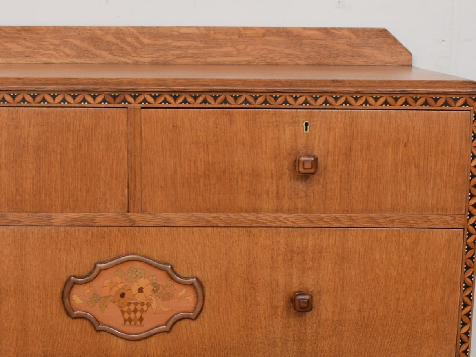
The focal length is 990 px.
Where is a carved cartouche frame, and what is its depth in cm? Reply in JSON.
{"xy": [118, 262], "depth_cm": 175.0}
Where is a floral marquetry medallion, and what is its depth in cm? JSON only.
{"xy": [133, 297], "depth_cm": 176.5}
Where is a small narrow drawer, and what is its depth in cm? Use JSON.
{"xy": [306, 161], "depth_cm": 171.4}
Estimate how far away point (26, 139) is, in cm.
171.6
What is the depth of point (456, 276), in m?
1.766
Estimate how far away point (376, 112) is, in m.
1.722
